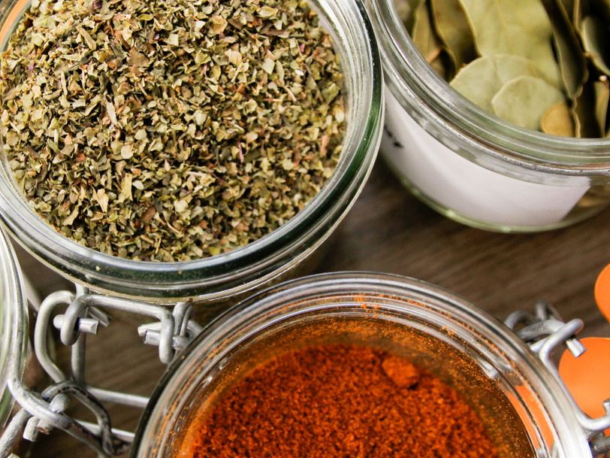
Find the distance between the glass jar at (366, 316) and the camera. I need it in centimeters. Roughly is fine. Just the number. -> 20
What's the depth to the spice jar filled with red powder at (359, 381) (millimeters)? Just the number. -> 198
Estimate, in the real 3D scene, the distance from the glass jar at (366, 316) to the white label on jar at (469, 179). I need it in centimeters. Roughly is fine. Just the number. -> 3
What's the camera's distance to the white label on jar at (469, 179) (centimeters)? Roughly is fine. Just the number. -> 20
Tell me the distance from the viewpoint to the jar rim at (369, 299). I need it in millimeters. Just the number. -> 195
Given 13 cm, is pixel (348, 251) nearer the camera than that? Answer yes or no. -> No.
